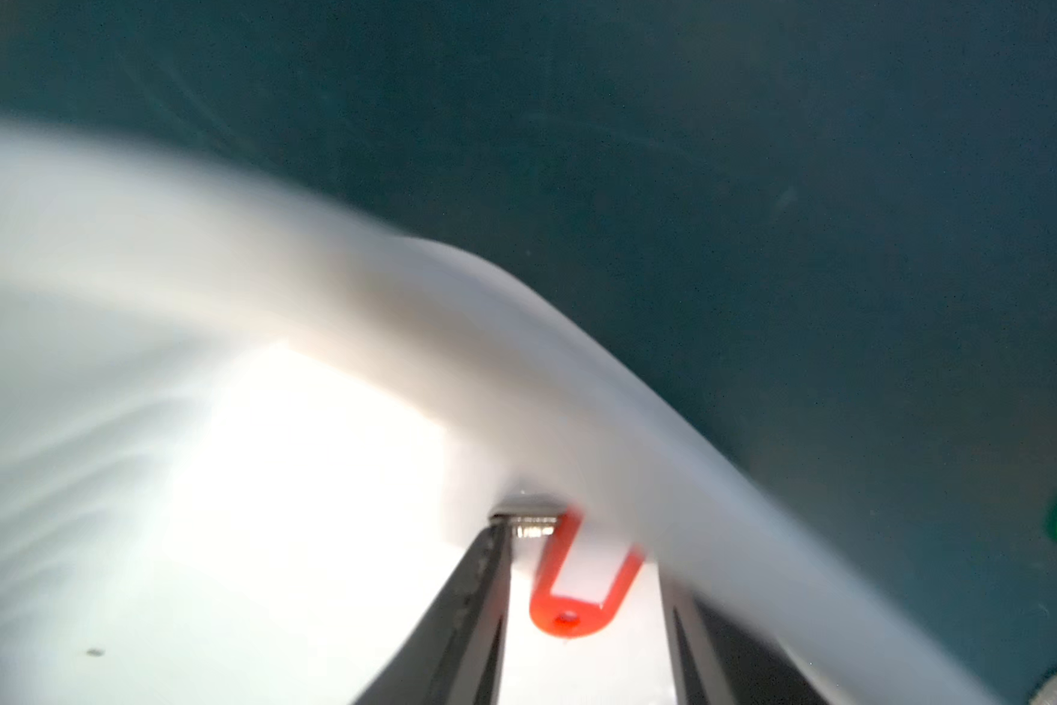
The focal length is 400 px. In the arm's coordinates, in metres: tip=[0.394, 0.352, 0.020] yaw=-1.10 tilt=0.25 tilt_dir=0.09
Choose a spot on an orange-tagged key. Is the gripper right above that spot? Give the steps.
Orange-tagged key: at (583, 586)
Spot straight below the gripper: (576, 566)
Error right in the image ~ 0.002 m
Error up in the image ~ -0.003 m
Image right, in the arm's axes = (cos(yaw), sin(yaw)) = (cos(-1.10), sin(-1.10)) = (0.454, -0.891)
Image up, in the arm's axes = (-sin(yaw), cos(yaw)) = (0.891, 0.454)
Move = error right * image right + error up * image up = 0.002 * (0.454, -0.891) + (-0.003) * (0.891, 0.454) = (-0.002, -0.003) m
Target = tip + move = (0.394, 0.352) + (-0.002, -0.003) = (0.392, 0.349) m
Length of the move = sqrt((-0.002)**2 + (-0.003)**2) = 0.004 m
Lined up (within 0.02 m)? 0.004 < 0.02, so yes
